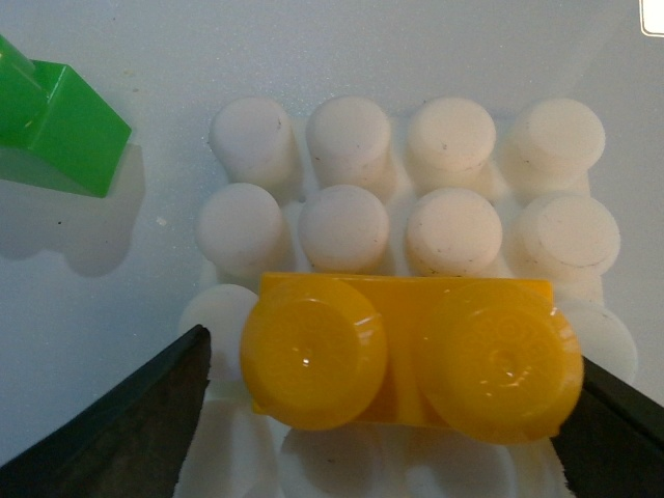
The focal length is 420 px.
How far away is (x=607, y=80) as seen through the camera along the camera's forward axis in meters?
0.16

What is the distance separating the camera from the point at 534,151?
12.5cm

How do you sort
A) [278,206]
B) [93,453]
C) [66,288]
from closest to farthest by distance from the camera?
[93,453]
[278,206]
[66,288]

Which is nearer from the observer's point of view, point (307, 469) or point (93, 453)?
point (93, 453)

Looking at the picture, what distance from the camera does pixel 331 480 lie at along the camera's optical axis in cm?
10.3

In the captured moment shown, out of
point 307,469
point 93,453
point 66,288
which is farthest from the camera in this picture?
point 66,288

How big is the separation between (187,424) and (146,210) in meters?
0.10

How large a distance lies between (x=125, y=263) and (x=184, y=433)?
8.6 cm

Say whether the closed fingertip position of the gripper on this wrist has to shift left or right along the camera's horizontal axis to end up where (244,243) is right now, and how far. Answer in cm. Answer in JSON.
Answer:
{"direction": "left", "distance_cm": 3.4}

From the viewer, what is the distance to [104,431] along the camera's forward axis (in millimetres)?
65

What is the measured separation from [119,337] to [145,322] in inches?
0.41

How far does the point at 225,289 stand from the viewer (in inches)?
4.67

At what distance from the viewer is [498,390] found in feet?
0.22

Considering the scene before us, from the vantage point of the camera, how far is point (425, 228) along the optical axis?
0.390 ft

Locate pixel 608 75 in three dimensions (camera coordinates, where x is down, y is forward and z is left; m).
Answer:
(-0.069, 0.158, -0.107)

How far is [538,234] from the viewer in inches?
4.57

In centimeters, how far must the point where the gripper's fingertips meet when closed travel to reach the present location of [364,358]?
3.1

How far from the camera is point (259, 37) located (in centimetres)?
17.6

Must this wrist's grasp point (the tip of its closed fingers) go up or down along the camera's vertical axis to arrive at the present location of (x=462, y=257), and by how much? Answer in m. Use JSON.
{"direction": "up", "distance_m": 0.020}

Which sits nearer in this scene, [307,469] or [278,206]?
[307,469]

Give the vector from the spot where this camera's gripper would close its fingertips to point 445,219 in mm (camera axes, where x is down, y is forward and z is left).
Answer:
(-31, 17, -24)

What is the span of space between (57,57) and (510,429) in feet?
0.72

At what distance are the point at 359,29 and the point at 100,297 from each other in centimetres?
14.8

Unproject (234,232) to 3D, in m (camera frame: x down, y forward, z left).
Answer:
(-0.006, 0.121, 0.028)

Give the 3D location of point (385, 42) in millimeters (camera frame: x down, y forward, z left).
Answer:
(-88, 171, -23)

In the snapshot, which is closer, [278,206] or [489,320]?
[489,320]

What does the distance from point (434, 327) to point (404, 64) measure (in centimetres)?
13.0
